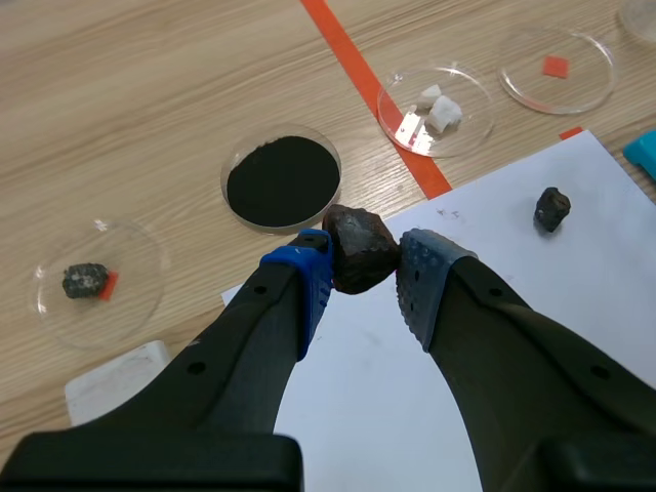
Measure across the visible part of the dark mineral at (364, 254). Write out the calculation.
Actual span: about 3.0 cm
Edge pixels: (355, 208), (372, 287)
Span in the image = sqrt((372 - 355)^2 + (287 - 208)^2) = 81 px
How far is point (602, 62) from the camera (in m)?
0.329
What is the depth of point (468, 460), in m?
0.224
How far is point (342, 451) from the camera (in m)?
0.230
